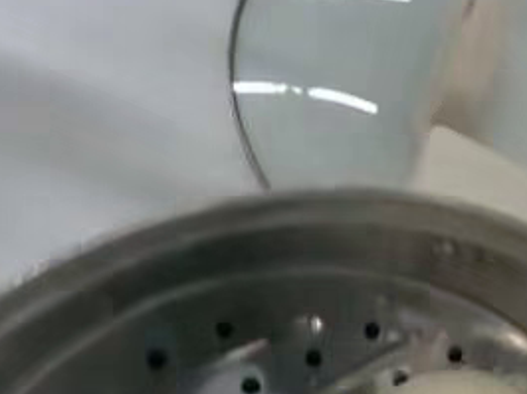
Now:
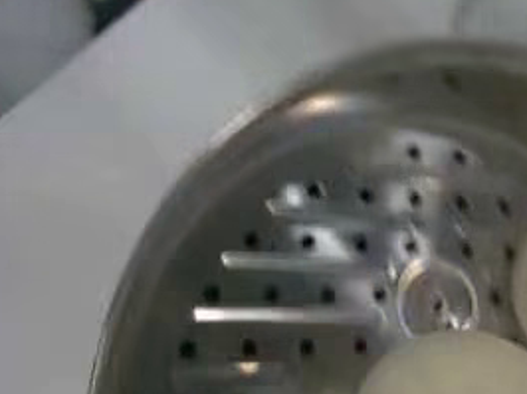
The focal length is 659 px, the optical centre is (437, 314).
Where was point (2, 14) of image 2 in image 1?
out of view
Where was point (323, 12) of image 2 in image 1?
[68, 150]
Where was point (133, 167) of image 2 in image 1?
out of view
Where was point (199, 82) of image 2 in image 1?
out of view
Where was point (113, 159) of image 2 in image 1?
out of view
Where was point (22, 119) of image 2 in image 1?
out of view
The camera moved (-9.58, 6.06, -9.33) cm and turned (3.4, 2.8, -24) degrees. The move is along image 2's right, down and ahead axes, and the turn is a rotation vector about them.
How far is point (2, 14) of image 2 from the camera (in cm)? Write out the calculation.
Match in image 1: out of view, so can't triangulate
Depth by eye ≈ 83.8 cm
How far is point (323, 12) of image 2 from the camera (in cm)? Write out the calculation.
Match in image 1: (68, 150)
Lens distortion: small
With the camera's turn undone = (68, 150) rotated by (-3.4, -2.8, 24) degrees = (126, 44)
Disparity in x = 126 - 323 = -197 px
Pixels from centre = 126 - 437 = -311 px
Depth = (focal length · move right - pixels from centre · move ahead) / disparity = (659 · (-9.58) - (-311) · (-9.33)) / (-197) = (-6313.22 - 2901.63) / (-197) = -9214.85 / (-197) = 46.8 cm
